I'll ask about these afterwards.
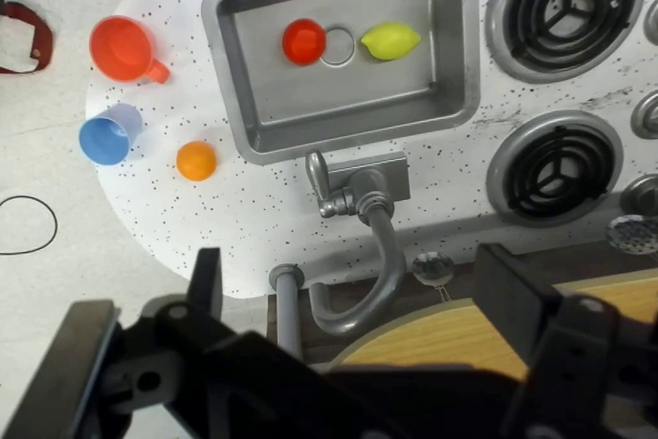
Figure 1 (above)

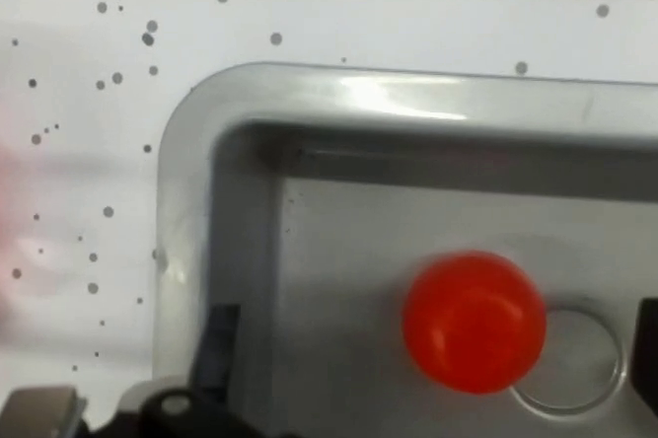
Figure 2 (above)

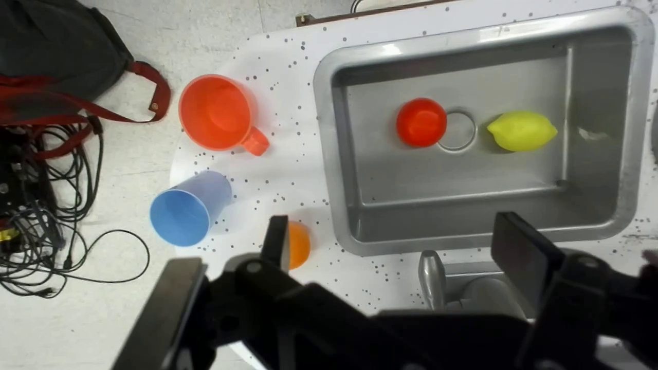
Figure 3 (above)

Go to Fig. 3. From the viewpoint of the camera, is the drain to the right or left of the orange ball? right
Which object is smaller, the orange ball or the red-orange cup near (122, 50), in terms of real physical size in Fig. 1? the orange ball
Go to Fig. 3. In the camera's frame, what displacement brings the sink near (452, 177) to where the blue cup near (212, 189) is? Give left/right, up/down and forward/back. 22.1 cm left, 1.1 cm down, 6.3 cm back
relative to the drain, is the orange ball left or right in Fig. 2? left
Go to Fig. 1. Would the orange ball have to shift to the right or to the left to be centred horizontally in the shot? right
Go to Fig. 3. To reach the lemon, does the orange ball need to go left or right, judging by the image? right
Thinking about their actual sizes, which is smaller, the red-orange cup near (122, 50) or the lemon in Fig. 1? the lemon
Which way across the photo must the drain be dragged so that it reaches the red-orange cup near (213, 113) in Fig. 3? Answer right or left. left
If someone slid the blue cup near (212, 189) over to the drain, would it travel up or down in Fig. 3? up
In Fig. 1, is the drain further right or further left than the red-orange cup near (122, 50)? right
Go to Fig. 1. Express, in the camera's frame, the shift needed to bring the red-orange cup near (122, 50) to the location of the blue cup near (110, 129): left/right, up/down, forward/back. 1.7 cm left, 7.1 cm down, 1.8 cm forward
